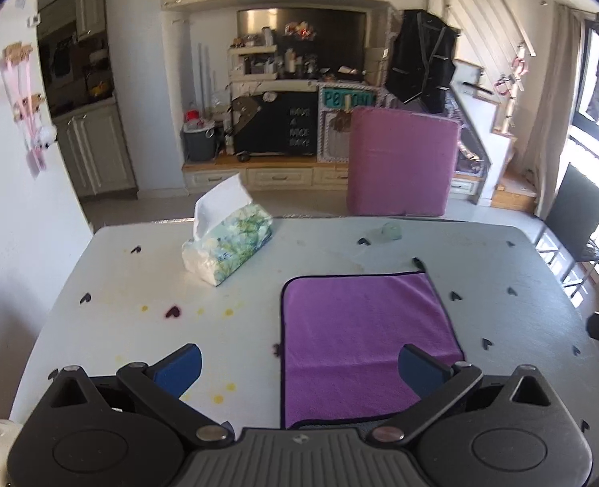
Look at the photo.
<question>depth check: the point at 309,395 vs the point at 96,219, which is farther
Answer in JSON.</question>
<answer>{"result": "point at 96,219"}</answer>
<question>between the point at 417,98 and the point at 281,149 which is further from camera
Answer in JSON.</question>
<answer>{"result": "point at 281,149"}</answer>
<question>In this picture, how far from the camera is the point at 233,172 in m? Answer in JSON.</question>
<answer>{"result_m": 2.14}</answer>
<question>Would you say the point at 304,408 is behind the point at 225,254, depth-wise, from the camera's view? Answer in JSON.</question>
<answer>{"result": false}</answer>
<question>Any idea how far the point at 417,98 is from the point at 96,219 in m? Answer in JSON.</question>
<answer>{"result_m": 2.58}</answer>
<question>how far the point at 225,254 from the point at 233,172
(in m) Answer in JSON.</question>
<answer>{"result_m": 1.76}</answer>
